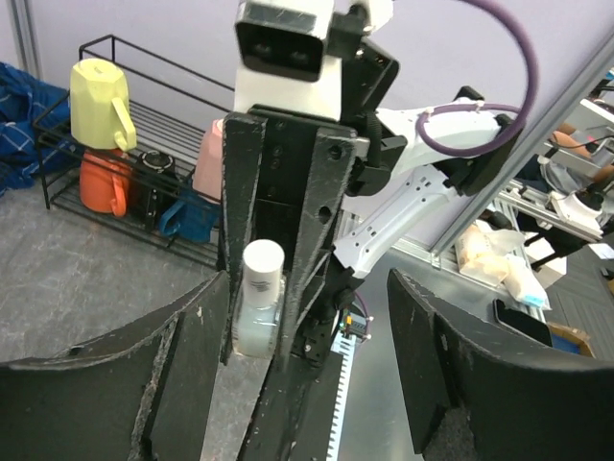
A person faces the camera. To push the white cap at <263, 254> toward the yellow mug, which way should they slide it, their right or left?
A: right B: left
A: right
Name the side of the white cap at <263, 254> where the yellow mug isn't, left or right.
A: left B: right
B: right
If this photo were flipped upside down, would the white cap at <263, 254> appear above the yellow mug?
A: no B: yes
B: yes
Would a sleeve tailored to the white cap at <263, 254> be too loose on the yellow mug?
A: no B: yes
A: no
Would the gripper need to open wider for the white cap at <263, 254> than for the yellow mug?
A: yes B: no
B: no
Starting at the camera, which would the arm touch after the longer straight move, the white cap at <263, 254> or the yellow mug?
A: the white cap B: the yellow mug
B: the yellow mug
